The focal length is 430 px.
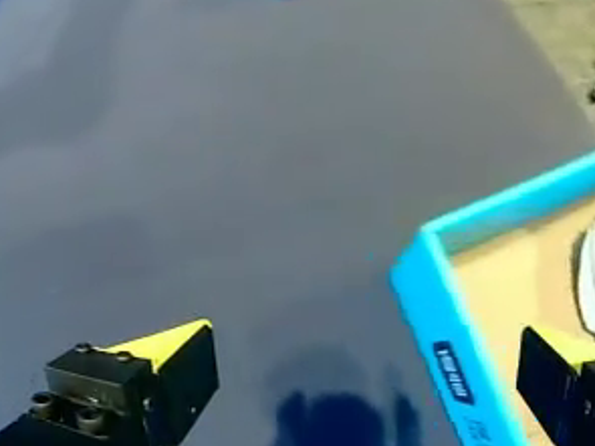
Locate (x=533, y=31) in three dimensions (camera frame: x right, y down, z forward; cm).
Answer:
(100.7, -82.6, 149.8)

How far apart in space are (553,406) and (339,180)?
36.3 cm

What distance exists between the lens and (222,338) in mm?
392

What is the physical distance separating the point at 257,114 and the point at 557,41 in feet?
5.50

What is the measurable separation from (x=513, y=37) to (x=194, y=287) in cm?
52.6

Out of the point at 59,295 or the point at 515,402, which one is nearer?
the point at 515,402

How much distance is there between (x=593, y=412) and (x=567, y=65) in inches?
73.23

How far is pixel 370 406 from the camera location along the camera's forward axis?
0.36 metres

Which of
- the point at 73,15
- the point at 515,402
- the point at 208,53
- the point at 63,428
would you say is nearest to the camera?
the point at 63,428

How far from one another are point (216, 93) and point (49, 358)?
35.8 cm

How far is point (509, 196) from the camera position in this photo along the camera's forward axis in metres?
0.28

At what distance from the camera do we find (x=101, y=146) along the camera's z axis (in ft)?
1.53

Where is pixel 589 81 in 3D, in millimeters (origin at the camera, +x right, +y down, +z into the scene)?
(1213, -577, 1398)

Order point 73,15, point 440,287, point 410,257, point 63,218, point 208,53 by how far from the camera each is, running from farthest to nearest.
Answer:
point 73,15
point 208,53
point 63,218
point 410,257
point 440,287

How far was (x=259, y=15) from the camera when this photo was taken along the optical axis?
20.60 inches

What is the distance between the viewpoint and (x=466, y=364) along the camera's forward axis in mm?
266

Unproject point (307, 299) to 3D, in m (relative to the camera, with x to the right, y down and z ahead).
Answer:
(0.008, 0.073, 0.401)

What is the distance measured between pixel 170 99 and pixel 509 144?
1.341 ft

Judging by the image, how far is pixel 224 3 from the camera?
0.54 metres

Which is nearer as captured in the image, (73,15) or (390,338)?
(390,338)

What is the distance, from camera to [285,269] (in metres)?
0.41

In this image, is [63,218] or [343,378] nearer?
[343,378]

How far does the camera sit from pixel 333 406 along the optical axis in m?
0.37
